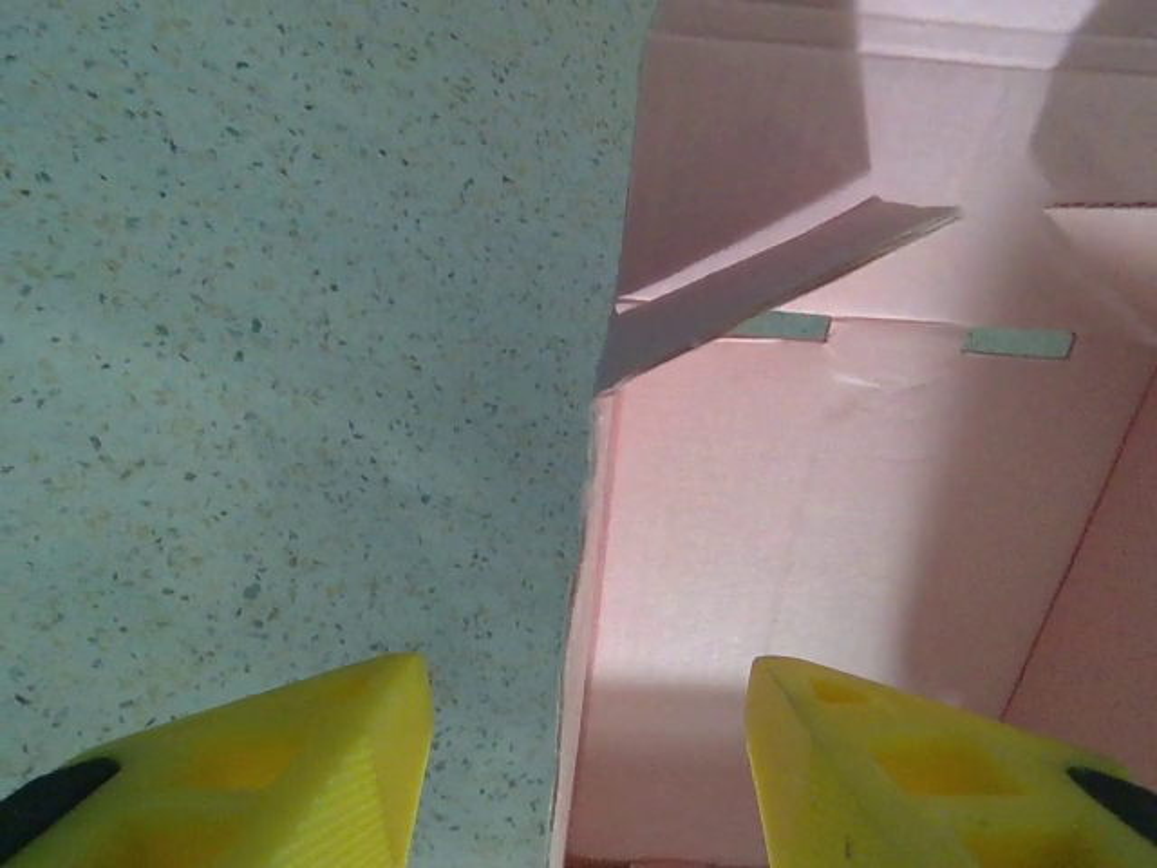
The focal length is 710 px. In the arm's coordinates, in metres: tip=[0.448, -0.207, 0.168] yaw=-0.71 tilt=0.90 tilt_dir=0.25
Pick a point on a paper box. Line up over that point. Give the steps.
Paper box: pixel (886, 478)
Spot straight below the gripper: (294, 632)
Offset right in the image ≈ 0.068 m
Offset up in the image ≈ 0.035 m
Image right, in the arm's axes = (cos(yaw), sin(yaw)) = (cos(-0.71), sin(-0.71)) = (0.758, -0.652)
Image up, in the arm's axes = (-sin(yaw), cos(yaw)) = (0.652, 0.758)
Move = offset right × image right + offset up × image up = 0.068 × (0.758, -0.652) + 0.035 × (0.652, 0.758) = (0.074, -0.018) m
Goal = tip + move = (0.448, -0.207) + (0.074, -0.018) = (0.522, -0.225) m
Distance to move = √(0.074² + (-0.018)²) = 0.076 m
Lined up to begin with (within 0.02 m)? 0.076 ≥ 0.02, so no
